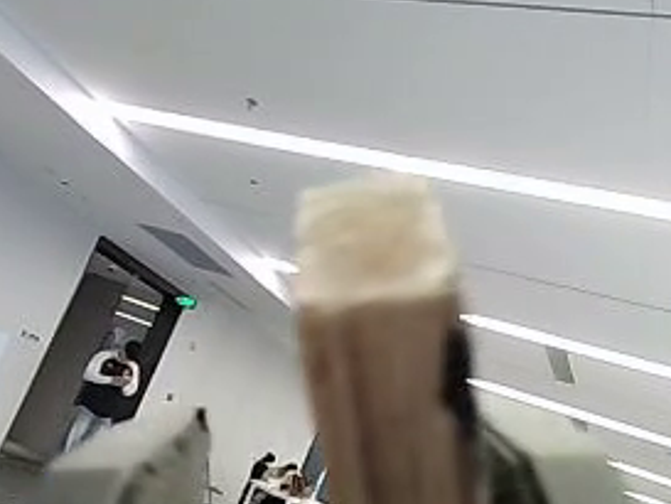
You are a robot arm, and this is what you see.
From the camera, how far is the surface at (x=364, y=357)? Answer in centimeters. Around 7 cm.
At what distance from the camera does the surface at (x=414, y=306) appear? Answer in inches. The depth is 3 in.
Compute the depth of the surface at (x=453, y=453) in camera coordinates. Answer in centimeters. Maybe 7 cm.
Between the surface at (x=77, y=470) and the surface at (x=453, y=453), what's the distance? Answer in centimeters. approx 4 cm
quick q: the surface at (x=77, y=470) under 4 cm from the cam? no
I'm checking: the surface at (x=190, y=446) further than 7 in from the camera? no
